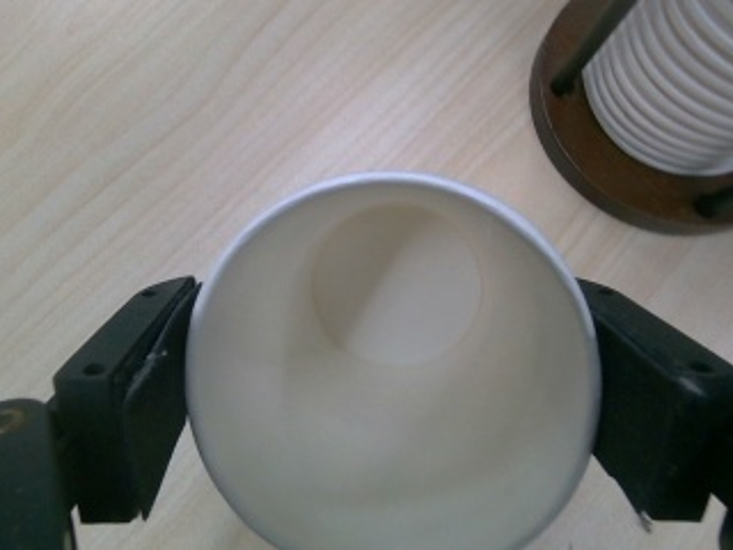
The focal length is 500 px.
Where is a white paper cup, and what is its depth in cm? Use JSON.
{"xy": [395, 363], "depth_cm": 11.3}
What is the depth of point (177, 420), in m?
0.080
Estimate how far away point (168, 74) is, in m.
0.195
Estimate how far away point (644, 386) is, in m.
0.066
